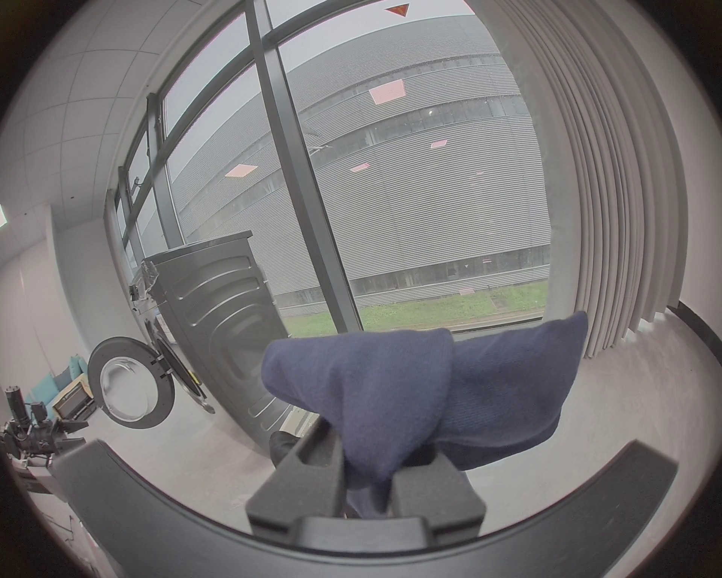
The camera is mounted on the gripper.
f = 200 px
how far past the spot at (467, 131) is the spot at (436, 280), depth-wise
About 32.5 centimetres
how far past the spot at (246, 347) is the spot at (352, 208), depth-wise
About 32.9 centimetres
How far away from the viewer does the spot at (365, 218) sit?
About 91.9 centimetres
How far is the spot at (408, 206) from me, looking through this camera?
About 83.4 centimetres
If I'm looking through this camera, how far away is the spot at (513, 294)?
About 84.5 centimetres
